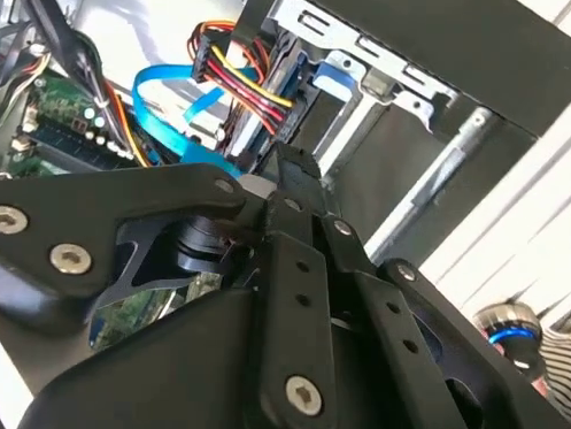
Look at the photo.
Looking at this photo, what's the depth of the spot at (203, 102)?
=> 0.289m
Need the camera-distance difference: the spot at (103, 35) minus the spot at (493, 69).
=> 0.156m
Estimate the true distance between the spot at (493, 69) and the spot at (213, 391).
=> 0.161m
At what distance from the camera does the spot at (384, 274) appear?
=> 0.123m
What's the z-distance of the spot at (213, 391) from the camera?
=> 0.069m
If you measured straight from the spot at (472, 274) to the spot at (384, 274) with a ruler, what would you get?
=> 0.365m
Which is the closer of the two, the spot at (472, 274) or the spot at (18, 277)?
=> The spot at (18, 277)
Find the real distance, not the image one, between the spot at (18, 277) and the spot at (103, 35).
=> 0.318m
